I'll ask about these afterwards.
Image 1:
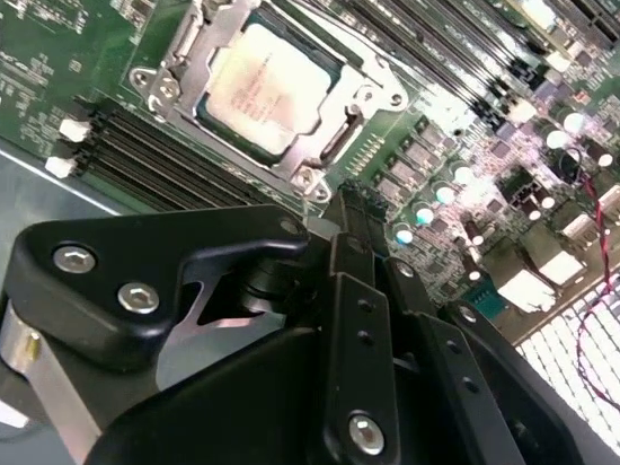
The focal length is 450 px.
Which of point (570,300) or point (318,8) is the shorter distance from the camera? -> Point (318,8).
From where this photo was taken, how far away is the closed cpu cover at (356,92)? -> ~18.7 cm.
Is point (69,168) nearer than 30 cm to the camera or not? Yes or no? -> Yes.
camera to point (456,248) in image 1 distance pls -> ~23.1 cm.
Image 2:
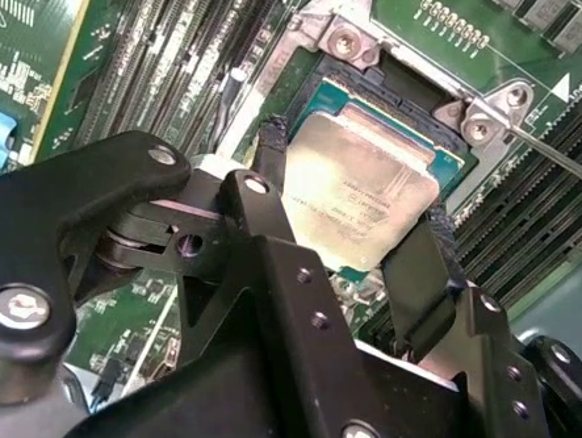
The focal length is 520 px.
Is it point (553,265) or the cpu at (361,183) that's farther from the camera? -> Point (553,265).
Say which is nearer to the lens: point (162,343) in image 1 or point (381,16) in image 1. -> Point (162,343) in image 1.
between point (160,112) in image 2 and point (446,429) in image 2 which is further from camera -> Point (160,112) in image 2.
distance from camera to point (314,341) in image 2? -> ~7.3 cm.
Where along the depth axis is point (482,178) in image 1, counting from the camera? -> ~21.0 cm.
